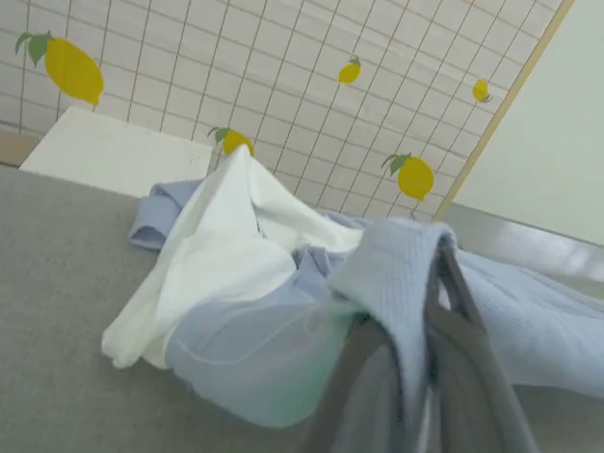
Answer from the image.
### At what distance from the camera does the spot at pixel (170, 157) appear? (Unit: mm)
813

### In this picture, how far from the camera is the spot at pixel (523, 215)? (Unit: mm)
1221

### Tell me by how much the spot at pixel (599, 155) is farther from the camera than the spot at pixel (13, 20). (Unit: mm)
362

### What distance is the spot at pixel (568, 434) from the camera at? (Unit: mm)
287

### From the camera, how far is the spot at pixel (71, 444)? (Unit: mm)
213

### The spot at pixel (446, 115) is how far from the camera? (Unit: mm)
834

